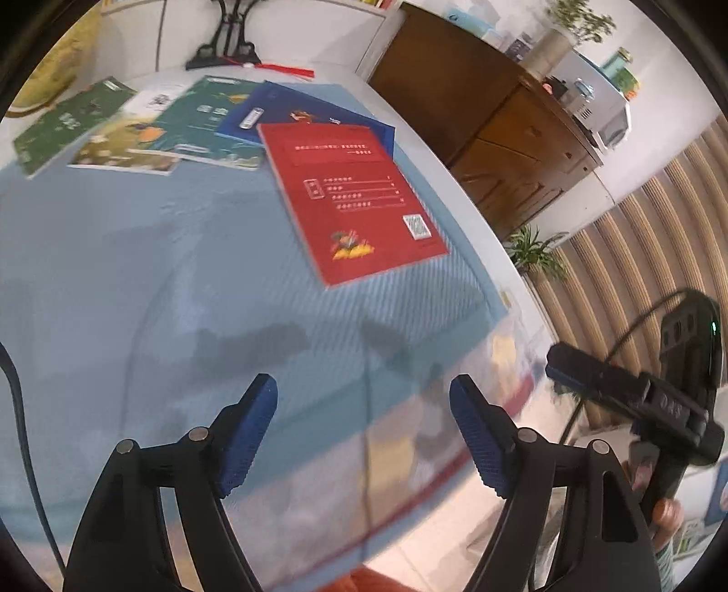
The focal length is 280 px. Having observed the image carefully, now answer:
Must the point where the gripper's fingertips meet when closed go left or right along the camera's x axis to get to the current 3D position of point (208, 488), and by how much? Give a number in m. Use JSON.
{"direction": "left", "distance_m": 0.037}

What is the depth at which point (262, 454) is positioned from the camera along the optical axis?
0.538 feet

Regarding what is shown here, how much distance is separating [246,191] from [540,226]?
1.67m

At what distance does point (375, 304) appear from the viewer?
0.809ft

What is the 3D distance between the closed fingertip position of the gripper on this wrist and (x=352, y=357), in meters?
0.09

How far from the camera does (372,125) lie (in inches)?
14.31

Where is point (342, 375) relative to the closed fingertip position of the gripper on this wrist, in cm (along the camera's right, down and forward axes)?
(-1.4, 1.9, 8.0)

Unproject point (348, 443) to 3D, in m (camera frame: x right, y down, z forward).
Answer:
(-0.009, 0.104, 0.191)

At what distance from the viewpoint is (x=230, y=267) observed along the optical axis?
207 millimetres

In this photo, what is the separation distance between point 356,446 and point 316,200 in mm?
225

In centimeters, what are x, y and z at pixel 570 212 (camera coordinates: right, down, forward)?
(117.7, -51.8, 118.4)

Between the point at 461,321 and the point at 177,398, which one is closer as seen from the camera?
the point at 177,398

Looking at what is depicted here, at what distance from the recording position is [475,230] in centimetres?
37.0

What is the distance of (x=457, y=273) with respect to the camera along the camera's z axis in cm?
30.7

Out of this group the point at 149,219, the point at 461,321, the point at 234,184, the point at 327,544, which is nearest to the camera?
the point at 327,544

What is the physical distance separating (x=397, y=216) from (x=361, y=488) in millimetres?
270

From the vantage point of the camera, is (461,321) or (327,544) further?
(461,321)

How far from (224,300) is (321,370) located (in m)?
0.09

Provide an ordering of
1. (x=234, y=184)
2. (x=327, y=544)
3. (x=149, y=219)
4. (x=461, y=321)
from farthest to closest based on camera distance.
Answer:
(x=461, y=321)
(x=234, y=184)
(x=149, y=219)
(x=327, y=544)

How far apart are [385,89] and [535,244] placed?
1338mm

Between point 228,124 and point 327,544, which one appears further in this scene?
point 228,124

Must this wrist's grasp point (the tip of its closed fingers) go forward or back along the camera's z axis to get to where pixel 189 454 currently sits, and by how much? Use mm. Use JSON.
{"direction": "back", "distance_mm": 70}

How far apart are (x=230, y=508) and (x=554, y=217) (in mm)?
1774

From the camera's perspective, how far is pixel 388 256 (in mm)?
274

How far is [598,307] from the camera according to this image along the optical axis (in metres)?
1.21

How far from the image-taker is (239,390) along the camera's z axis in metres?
0.17

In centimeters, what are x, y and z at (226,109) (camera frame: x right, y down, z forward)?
(-17.3, -25.1, 26.5)
